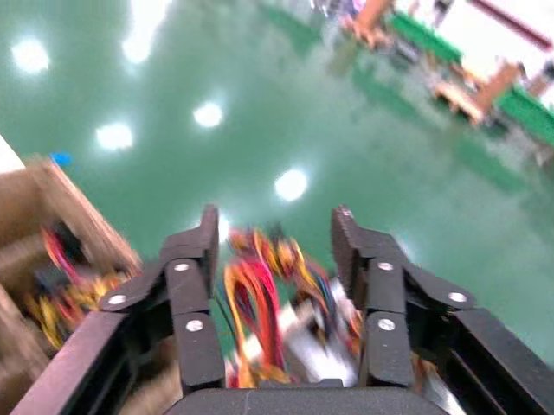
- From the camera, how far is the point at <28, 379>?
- 10.5 in
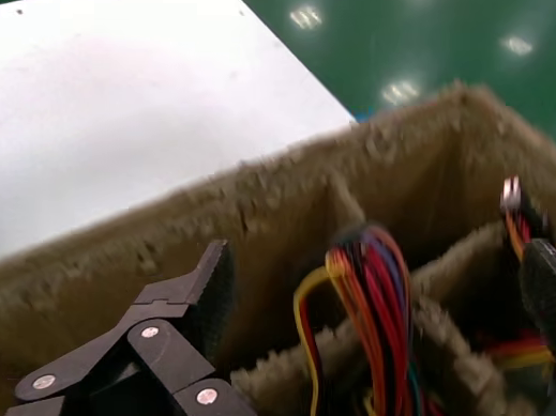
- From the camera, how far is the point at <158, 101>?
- 26.4 in
